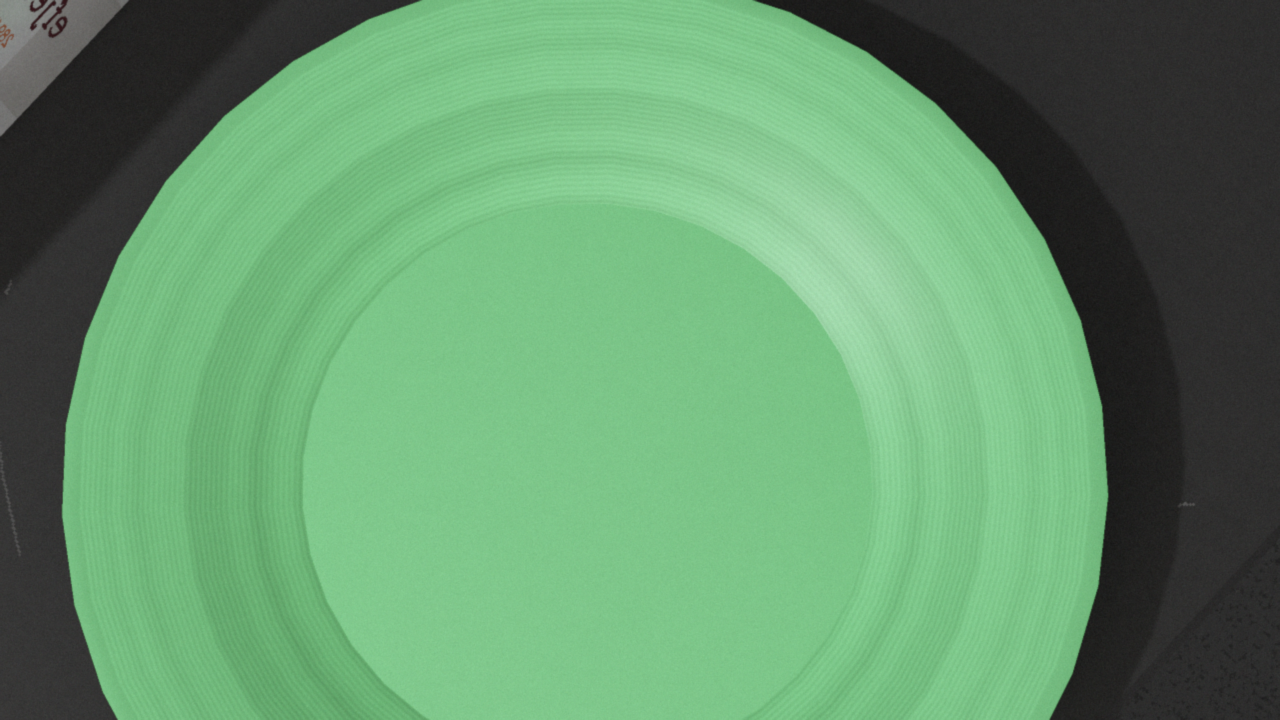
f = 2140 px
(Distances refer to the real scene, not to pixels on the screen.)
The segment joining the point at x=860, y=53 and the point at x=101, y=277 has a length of 156 mm.
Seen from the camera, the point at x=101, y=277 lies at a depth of 426 mm.
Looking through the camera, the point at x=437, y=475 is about 413 mm away.
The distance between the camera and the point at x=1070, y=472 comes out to 397 mm.
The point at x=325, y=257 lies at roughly 418 mm from the camera.
